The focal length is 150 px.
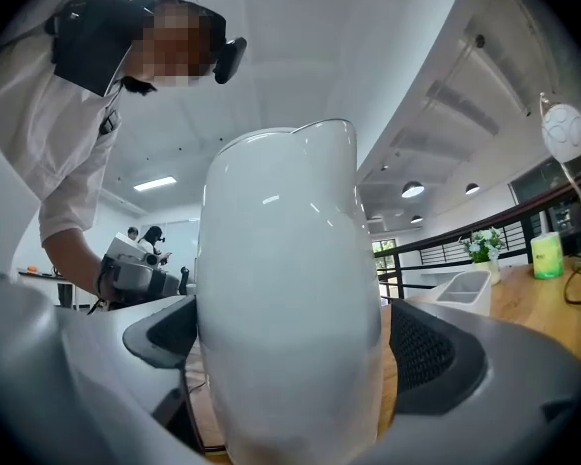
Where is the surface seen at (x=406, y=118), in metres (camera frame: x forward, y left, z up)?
(1.069, -1.176, 1.125)

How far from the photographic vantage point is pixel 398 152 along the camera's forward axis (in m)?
3.045

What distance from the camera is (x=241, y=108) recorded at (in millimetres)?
2210

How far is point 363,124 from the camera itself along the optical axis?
162.4 cm

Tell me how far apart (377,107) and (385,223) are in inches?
210.12

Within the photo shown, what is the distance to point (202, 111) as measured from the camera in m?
2.070

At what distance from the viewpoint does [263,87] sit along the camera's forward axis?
1.892 m

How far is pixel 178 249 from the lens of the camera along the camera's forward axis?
3376mm

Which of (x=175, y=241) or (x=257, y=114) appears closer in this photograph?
(x=257, y=114)

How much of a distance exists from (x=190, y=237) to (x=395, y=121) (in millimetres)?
4511

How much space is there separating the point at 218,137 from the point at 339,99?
254.8cm

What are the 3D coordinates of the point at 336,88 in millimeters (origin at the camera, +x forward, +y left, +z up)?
(1929, -816, 2469)

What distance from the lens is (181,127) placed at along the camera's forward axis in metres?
2.257

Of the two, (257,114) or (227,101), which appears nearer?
(227,101)

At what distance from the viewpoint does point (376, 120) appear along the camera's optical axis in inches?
52.88

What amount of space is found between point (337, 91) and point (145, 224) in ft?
19.528

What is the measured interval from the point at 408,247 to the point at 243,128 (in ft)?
11.206

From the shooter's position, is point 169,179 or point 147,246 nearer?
point 147,246

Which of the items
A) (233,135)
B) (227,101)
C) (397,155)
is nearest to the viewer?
(227,101)

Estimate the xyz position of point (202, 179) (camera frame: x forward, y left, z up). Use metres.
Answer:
(3.807, 2.527, 1.513)

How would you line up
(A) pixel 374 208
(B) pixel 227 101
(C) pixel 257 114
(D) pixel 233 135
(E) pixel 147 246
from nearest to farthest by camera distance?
(E) pixel 147 246, (B) pixel 227 101, (C) pixel 257 114, (D) pixel 233 135, (A) pixel 374 208

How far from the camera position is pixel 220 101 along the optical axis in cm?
198.0

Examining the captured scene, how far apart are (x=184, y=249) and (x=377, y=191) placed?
6.597 meters
